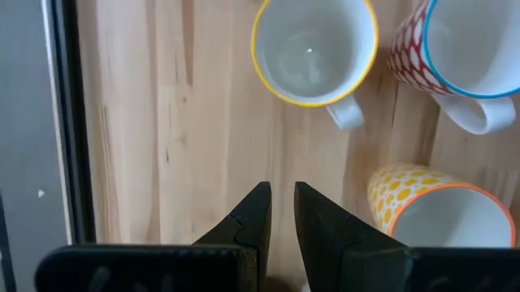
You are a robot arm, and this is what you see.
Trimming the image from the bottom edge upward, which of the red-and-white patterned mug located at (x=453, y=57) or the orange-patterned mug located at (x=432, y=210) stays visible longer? the red-and-white patterned mug
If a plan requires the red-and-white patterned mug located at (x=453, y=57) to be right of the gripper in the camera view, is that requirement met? yes
